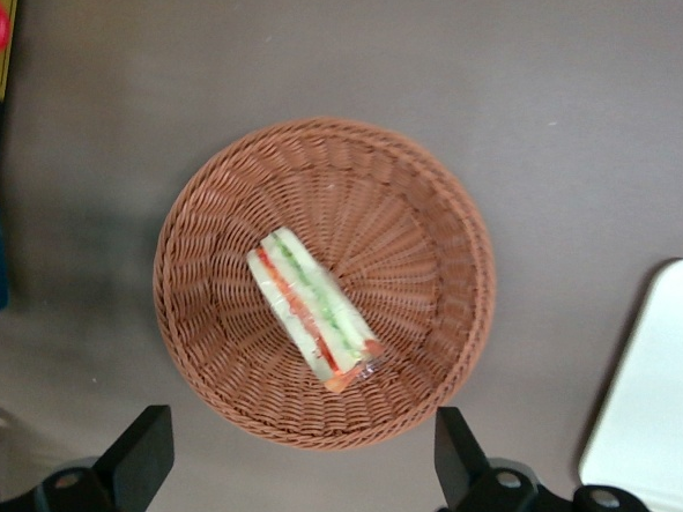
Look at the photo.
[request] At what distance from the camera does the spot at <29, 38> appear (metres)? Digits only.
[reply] 0.403
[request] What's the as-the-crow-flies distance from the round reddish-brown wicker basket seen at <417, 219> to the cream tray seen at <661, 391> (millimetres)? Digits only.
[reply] 307
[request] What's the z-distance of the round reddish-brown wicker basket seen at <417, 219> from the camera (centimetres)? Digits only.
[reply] 41.3
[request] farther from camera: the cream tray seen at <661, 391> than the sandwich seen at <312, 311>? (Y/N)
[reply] Y
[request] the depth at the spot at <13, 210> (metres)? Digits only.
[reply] 0.429
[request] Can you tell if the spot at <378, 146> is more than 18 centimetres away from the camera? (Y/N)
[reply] Y
